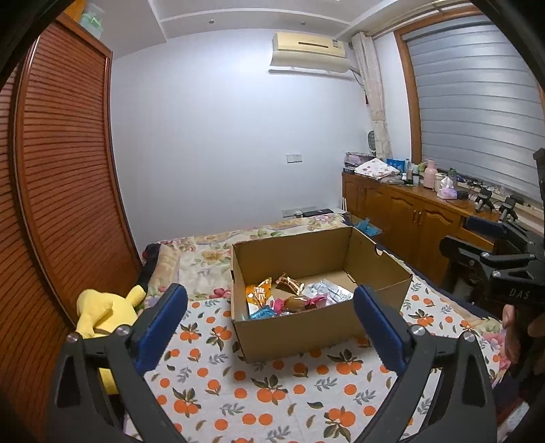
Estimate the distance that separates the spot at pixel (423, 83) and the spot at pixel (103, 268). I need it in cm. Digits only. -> 271.0
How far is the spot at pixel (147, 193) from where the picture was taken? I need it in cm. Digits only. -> 186.0
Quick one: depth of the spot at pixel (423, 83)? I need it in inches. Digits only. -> 46.9
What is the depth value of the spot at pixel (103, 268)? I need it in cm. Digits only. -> 72.8
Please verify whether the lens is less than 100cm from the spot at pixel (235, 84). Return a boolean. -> false
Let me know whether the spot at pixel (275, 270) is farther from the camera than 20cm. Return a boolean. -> true
